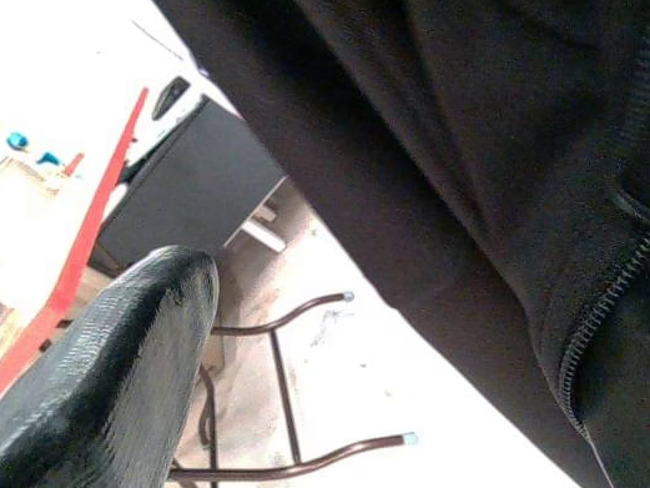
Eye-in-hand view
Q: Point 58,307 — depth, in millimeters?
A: Roughly 498 mm from the viewpoint.
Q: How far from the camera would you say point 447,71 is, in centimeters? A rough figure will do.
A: Roughly 8 cm.
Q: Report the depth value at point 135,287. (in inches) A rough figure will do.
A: I'd estimate 3 in.
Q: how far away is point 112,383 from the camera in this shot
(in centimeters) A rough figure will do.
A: 6 cm.
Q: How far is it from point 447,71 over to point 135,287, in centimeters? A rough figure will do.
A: Best guess: 6 cm.
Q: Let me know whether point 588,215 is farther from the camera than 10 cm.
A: no
